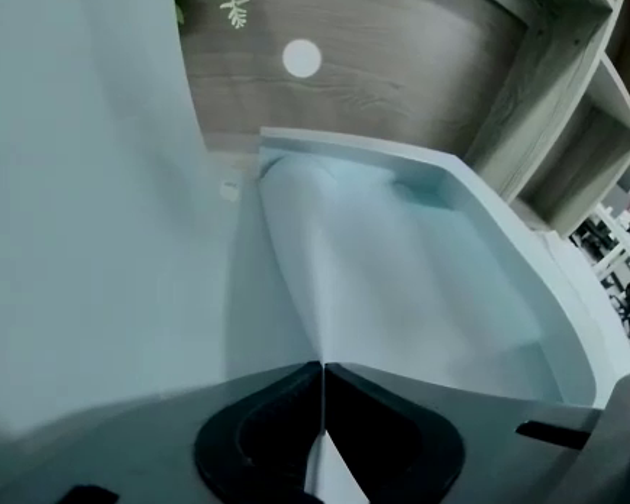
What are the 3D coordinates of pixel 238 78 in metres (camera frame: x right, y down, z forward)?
(-0.103, -0.233, 0.242)

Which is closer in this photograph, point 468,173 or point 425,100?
point 468,173

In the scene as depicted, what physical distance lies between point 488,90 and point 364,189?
0.958 feet

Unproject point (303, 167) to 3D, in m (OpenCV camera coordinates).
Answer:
(-0.010, -0.077, 0.191)

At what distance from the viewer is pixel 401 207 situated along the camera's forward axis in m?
0.196

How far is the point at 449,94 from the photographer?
25.5 cm

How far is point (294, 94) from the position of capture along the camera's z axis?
265 mm

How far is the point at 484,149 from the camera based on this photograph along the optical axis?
28.2 centimetres

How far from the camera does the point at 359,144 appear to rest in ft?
0.631

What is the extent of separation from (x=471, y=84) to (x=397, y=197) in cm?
25.2

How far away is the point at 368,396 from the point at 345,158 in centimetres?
18.9

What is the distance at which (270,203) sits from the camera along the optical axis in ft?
0.579

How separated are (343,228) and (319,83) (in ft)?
0.738

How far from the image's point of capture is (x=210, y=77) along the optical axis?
0.769 ft

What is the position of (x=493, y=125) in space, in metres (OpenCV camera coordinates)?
(0.279, -0.201, 0.259)

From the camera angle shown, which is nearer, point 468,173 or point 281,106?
point 468,173

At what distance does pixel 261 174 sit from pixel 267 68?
0.563ft

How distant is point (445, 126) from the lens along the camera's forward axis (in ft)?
0.966

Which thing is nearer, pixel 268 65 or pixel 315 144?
pixel 315 144

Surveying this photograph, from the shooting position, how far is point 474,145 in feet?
0.997

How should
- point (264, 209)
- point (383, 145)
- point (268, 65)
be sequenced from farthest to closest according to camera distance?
1. point (268, 65)
2. point (383, 145)
3. point (264, 209)

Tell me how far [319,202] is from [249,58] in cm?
22.9

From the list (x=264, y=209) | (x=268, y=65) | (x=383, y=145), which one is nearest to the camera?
(x=264, y=209)
